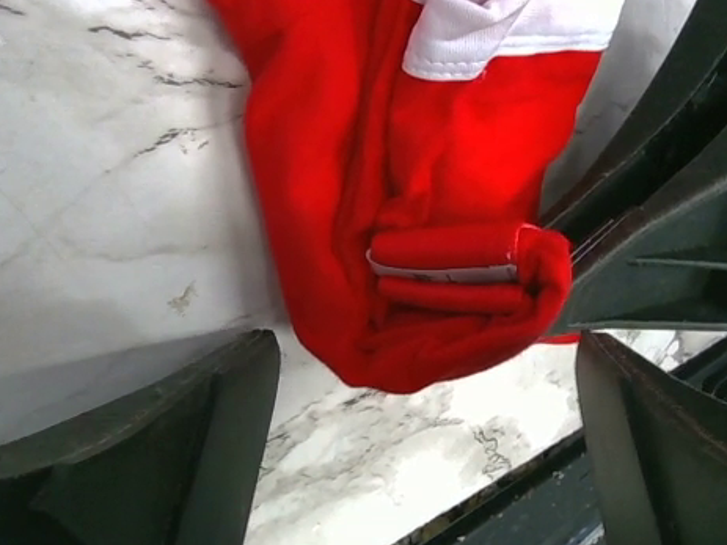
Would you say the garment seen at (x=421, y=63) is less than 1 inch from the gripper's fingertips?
no

